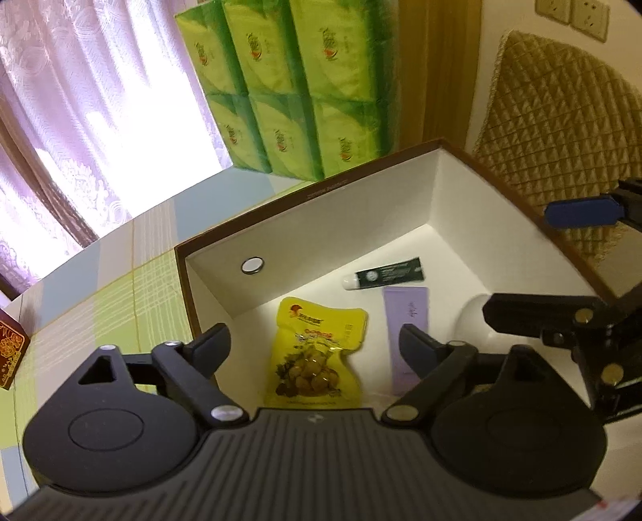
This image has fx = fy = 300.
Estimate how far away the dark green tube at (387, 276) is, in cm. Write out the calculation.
Physical span ≈ 8.3 cm
Endpoints: (343, 288), (422, 268)
Apparent span = √((422 - 343)² + (288 - 268)²) = 81 px
Depth = focal length · physical span / apparent span = 300 · 8.3 / 81 = 30.7 cm
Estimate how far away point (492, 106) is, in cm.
52.5
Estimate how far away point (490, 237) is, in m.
0.237
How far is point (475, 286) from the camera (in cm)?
27.3
